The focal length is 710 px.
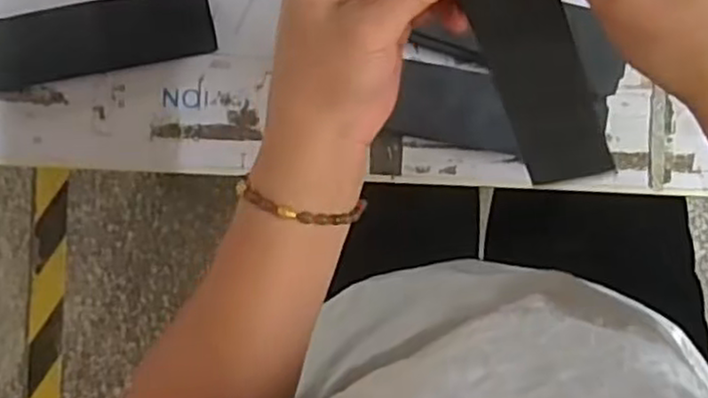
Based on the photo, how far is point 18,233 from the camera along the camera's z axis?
1275 millimetres

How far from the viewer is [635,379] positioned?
0.955 feet

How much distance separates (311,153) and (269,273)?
6.2 centimetres

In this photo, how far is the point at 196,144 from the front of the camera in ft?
1.580

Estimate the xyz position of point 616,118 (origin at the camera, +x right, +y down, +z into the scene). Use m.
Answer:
(0.184, -0.056, 0.475)

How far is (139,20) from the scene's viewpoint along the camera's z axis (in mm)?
477

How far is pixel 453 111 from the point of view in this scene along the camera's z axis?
1.529ft

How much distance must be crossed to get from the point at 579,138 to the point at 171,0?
0.935 ft

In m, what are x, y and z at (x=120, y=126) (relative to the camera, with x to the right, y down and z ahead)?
(-0.151, -0.049, 0.483)

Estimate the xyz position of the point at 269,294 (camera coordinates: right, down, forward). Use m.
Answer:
(-0.039, 0.045, 0.349)

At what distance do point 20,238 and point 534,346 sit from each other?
3.756 feet

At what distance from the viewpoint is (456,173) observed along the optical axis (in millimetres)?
483

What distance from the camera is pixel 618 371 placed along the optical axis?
0.301 m

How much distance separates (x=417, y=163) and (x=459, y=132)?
36 millimetres

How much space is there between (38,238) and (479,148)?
1014mm

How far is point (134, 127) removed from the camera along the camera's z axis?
1.583 feet

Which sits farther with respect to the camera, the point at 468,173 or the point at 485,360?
the point at 468,173

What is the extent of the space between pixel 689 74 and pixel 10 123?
0.415m

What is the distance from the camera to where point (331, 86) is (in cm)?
31.6
